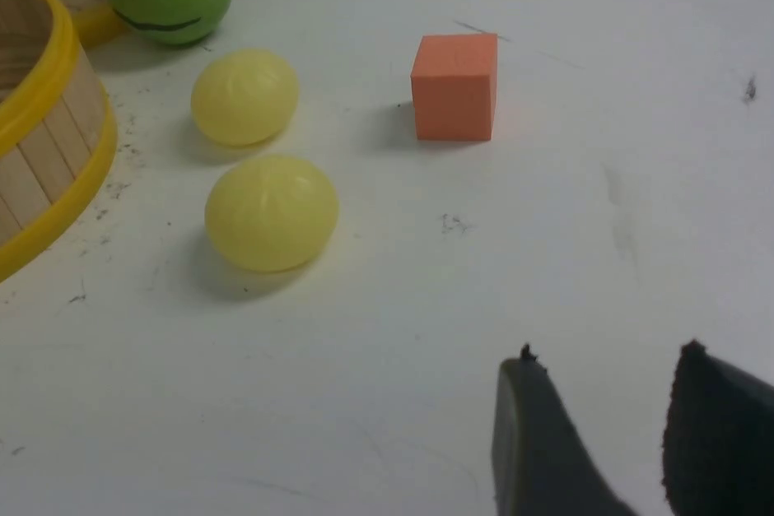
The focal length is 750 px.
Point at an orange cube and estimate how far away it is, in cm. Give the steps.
Location: (455, 64)
Endpoints: (454, 35), (454, 140)
Size in the image = 140 - 35 = 105 px
True size ~ 4.6 cm
Depth = focal length * true size / size in the image = 750 * 4.6 / 105 = 32.9 cm
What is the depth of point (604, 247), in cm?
28.0
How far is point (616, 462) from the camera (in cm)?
22.2
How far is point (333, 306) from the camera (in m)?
0.28
